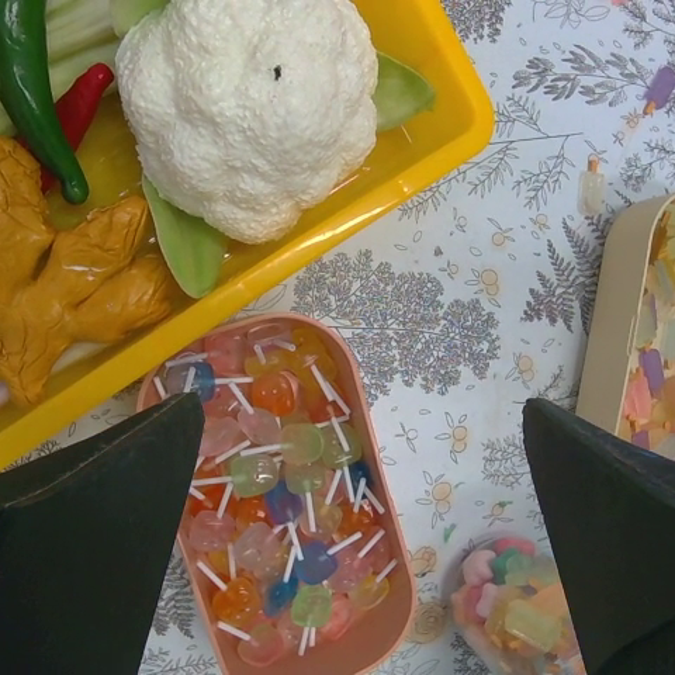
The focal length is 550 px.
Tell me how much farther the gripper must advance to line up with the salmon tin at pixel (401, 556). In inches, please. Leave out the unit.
0.6
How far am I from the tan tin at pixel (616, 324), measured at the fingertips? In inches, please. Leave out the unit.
9.4
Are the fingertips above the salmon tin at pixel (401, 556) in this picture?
yes
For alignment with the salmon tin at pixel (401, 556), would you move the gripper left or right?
right
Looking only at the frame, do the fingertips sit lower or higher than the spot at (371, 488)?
higher
